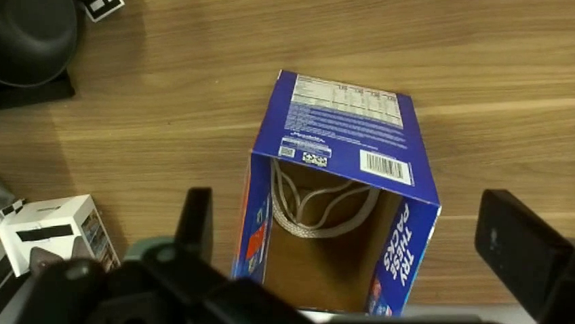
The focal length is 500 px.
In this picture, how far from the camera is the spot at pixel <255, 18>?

58.0 centimetres.

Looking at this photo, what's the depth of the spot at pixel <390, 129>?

51.2 centimetres.

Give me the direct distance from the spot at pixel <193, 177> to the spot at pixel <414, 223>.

34.3 centimetres.

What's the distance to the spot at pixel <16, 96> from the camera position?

64.3 centimetres.

